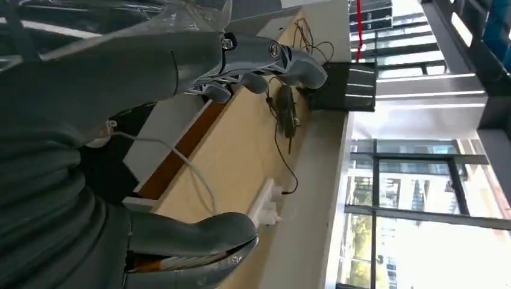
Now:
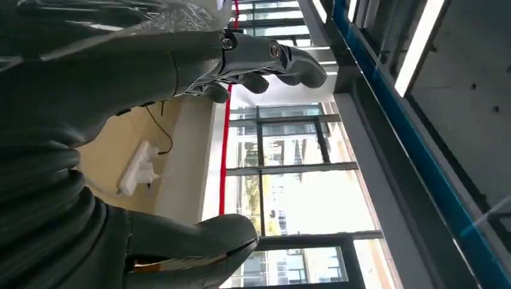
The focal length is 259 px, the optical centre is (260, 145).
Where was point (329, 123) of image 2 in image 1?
[468, 164]
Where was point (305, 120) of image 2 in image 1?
[433, 159]
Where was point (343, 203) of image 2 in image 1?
[489, 274]
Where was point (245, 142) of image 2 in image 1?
[355, 177]
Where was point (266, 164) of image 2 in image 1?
[380, 204]
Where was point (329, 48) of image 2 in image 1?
[473, 75]
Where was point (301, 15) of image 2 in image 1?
[434, 39]
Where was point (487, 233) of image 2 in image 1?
out of view
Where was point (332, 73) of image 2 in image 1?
[478, 105]
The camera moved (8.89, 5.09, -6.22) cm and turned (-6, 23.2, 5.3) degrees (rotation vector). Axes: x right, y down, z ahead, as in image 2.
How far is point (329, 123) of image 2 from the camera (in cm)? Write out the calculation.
Same point in image 1: (468, 164)
Lens distortion: small
With the camera's turn undone = (468, 164) rotated by (6, -23.2, -5.3) degrees = (332, 124)
Disparity in x = 332 - 329 = 3 px, too small to triangulate
Depth by eye ≈ 545.9 cm
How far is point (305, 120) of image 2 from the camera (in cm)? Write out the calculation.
Same point in image 1: (433, 159)
Lens distortion: small
With the camera's turn undone = (433, 159) rotated by (6, -23.2, -5.3) degrees = (308, 122)
Disparity in x = 308 - 305 = 3 px, too small to triangulate
Depth by eye ≈ 549.9 cm
